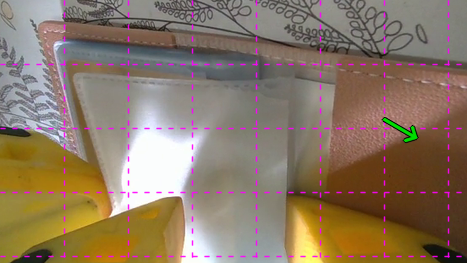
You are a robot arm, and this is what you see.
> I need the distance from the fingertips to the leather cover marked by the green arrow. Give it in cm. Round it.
Approx. 5 centimetres.
